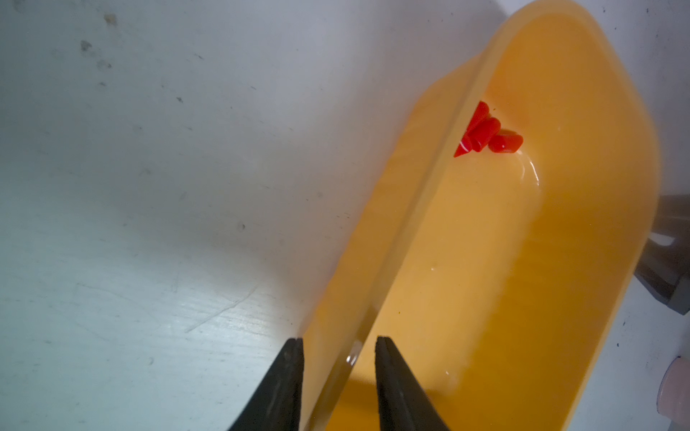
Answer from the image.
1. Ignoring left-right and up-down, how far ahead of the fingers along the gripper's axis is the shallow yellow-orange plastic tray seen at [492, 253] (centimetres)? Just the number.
9.4
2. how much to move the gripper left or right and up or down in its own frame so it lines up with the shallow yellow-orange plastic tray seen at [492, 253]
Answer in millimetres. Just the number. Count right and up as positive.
(+119, -25)
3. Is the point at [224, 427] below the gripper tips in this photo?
yes
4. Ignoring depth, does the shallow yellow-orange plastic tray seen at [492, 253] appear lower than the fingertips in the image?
no
